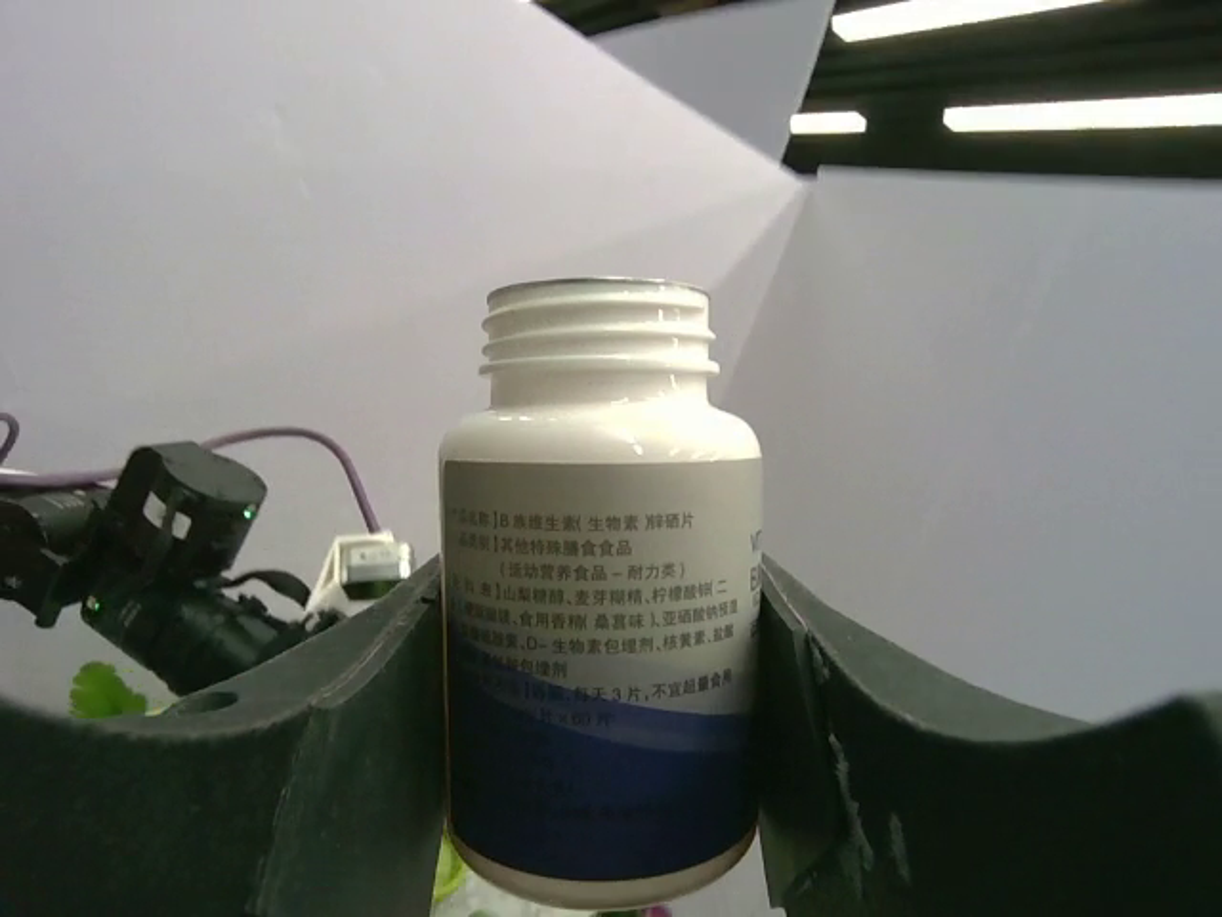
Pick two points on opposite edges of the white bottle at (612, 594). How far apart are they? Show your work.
Actual size ≈ 4.8 cm
Edges: (442, 594), (758, 594)
Apparent size = 758 − 442 = 316 px
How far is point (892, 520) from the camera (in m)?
0.852
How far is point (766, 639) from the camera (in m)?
0.116
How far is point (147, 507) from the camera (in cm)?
39.8
